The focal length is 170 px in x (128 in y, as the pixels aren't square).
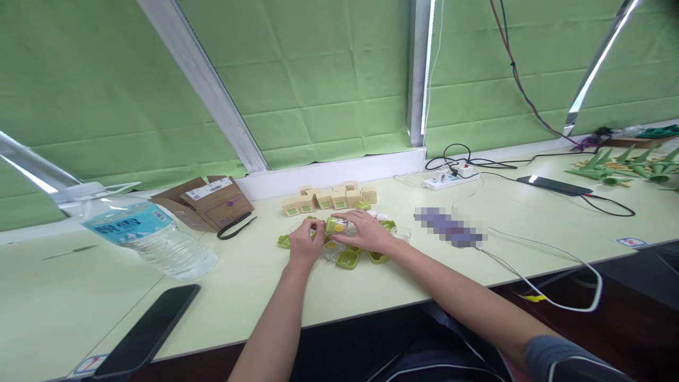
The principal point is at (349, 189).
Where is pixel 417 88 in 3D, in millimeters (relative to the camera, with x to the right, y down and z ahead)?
(270, -533, 674)

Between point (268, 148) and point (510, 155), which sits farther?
point (510, 155)

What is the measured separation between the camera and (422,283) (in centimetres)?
29.2

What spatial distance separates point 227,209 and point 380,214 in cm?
52.6

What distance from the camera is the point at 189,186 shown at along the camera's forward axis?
598 mm

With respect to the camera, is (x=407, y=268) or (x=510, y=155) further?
(x=510, y=155)

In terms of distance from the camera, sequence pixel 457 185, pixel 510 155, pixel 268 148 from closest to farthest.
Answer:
pixel 457 185 → pixel 268 148 → pixel 510 155

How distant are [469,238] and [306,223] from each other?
15.35 inches

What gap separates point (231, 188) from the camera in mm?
605

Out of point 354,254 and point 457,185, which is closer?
point 354,254

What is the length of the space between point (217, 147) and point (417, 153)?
89.0 centimetres

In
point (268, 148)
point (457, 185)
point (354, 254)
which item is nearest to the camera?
point (354, 254)

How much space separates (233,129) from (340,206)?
56.1 centimetres

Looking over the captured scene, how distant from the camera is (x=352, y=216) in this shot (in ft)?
1.193

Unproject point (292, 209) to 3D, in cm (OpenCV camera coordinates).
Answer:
(-19.9, 9.5, 60.3)

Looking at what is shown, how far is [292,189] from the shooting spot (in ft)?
2.565

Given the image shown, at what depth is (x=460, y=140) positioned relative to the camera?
30.93 inches

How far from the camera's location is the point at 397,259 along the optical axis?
319 mm

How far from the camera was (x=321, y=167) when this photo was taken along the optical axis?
2.535 feet

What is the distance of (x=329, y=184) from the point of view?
2.591 feet

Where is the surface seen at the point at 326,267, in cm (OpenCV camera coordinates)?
(-5.2, 23.6, 38.7)

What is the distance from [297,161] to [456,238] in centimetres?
74.4

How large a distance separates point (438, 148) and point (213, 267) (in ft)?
3.220
